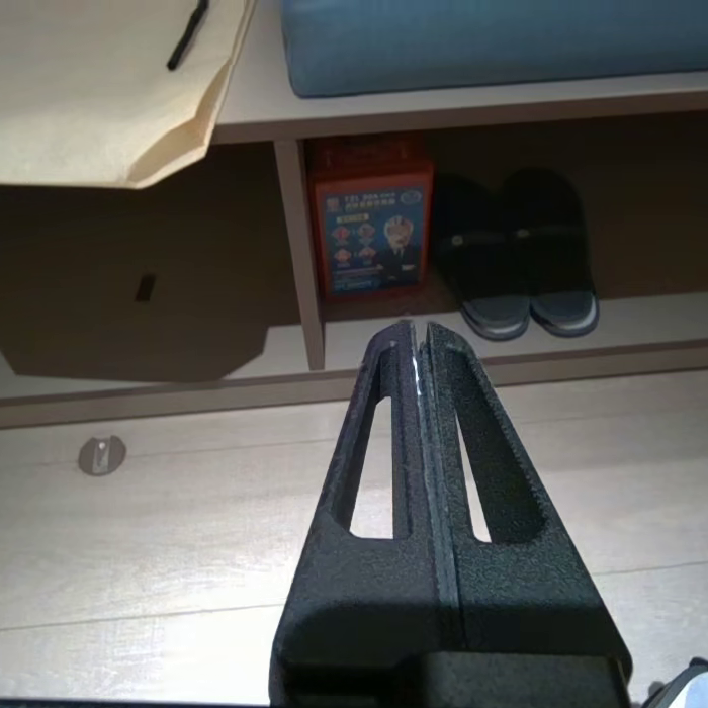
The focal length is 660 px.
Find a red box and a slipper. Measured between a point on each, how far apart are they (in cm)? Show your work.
Red box: pixel (369, 170), depth ≈ 71.0 cm
Slipper: pixel (472, 251), depth ≈ 85.1 cm
Offset across the image ≈ 14.8 cm
Depth offset = 85.1 - 71.0 = 14.1 cm
Distance = sqrt(offset across the image^2 + depth offset^2) = sqrt(14.8^2 + 14.1^2) = 20.4 cm
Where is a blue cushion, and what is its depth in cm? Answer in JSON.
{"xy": [369, 47], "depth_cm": 49.4}
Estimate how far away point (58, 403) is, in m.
0.809
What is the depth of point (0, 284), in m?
0.883
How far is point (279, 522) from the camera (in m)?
0.779
